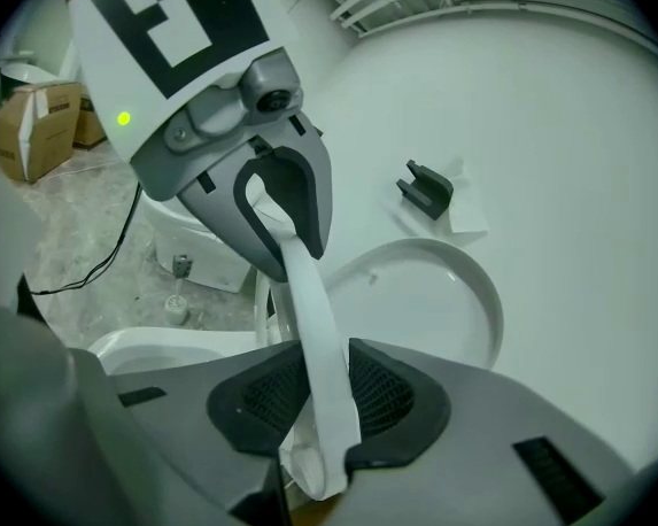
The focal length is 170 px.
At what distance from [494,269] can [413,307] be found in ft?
0.81

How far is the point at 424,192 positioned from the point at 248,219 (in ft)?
1.88

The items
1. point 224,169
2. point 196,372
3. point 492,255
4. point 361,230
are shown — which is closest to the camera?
point 196,372

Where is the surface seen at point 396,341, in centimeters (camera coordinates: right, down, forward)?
(13.1, 15.5, 31.3)

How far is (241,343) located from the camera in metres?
0.41

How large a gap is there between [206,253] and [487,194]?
114.0 centimetres

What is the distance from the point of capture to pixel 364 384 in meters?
0.08

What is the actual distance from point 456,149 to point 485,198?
208 millimetres

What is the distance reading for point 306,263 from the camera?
0.12 meters

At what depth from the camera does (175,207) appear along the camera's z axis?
27.90 inches

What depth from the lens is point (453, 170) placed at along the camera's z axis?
1.306ft

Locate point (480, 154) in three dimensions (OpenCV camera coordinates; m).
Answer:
(0.464, -0.328, 0.372)

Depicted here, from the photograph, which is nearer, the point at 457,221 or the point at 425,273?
the point at 425,273

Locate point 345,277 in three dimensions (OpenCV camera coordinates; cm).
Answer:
(3.9, 3.5, 42.3)

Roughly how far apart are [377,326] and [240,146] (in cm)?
36.8

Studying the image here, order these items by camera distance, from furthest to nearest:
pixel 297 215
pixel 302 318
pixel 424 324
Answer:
pixel 424 324 > pixel 297 215 > pixel 302 318

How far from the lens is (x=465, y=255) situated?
0.26 meters

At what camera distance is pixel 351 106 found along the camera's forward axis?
36.64 inches

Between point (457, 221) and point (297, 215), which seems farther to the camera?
point (457, 221)

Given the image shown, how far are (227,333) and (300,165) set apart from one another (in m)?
0.47

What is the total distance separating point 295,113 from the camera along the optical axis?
90 mm

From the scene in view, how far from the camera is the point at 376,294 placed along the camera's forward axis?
0.38 meters
